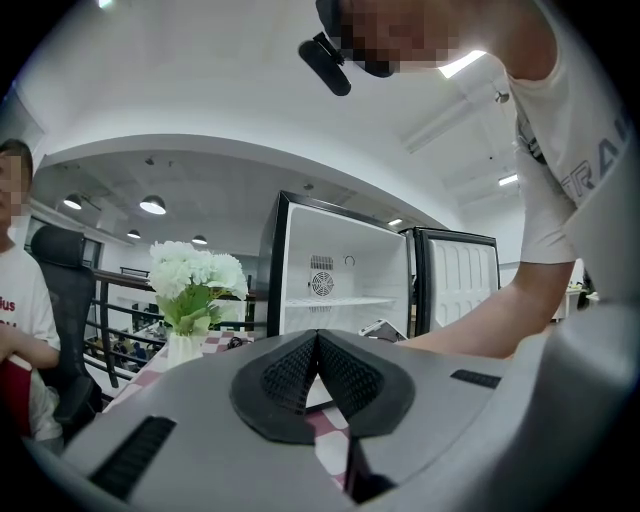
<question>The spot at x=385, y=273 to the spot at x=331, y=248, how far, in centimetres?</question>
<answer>20.7</answer>
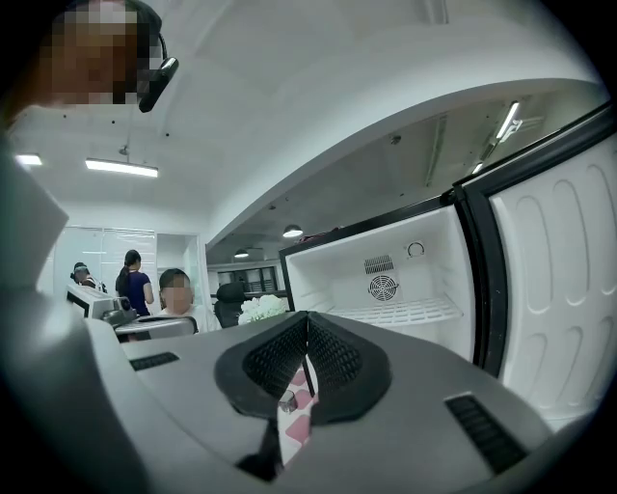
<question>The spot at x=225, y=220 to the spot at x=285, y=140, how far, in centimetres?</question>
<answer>171.2</answer>
